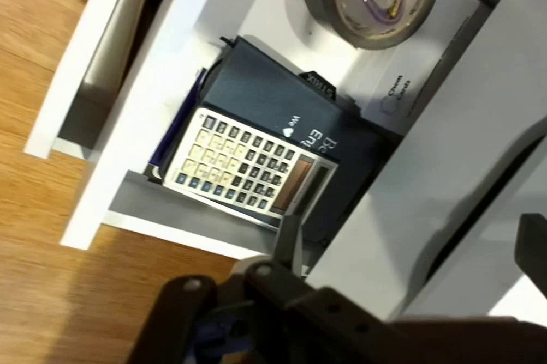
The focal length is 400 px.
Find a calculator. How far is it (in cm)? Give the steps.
Pixel: (235, 165)
Edges: (178, 142), (316, 201)
Size in the image = √((316 − 178)² + (201 − 142)²) = 150 px
Physical size ≈ 13.4 cm
Distance from the camera = focal length × physical size / size in the image = 400 × 13.4 / 150 = 35.7 cm
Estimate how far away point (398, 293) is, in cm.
25.6
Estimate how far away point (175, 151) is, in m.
0.314
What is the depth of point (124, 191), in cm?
31.4
